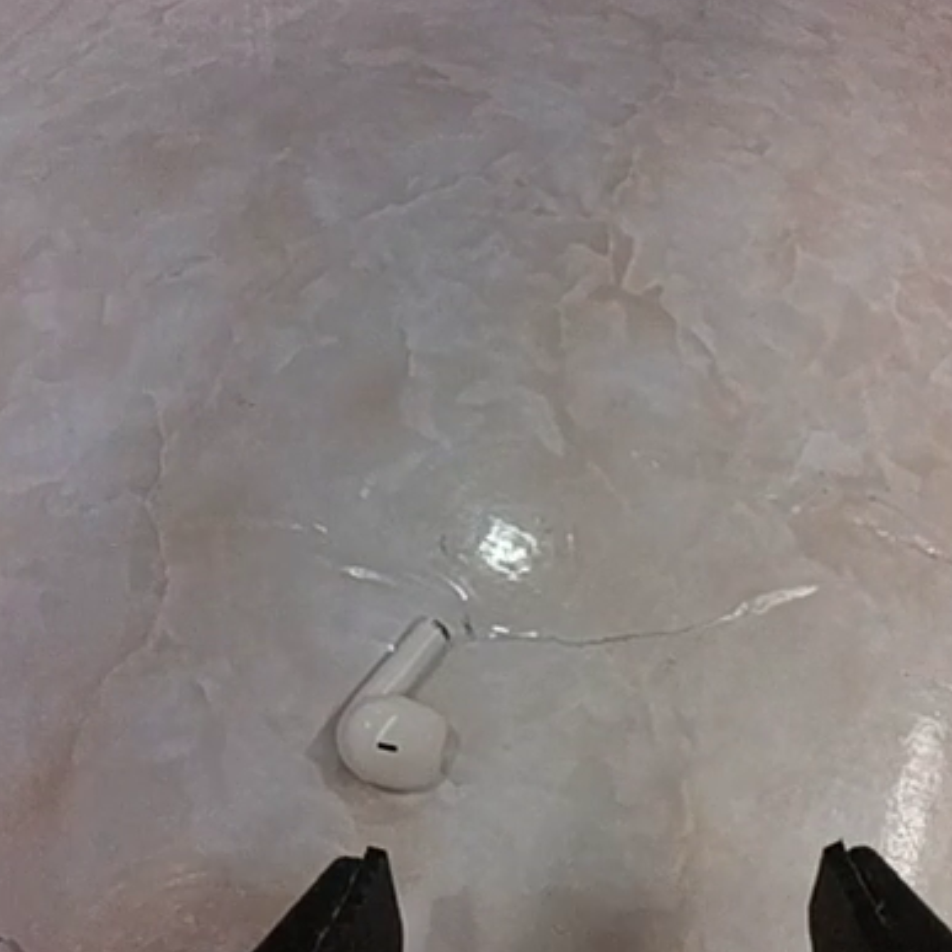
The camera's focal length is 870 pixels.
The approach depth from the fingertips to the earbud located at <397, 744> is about 0.04 m.
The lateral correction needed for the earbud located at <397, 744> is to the left.
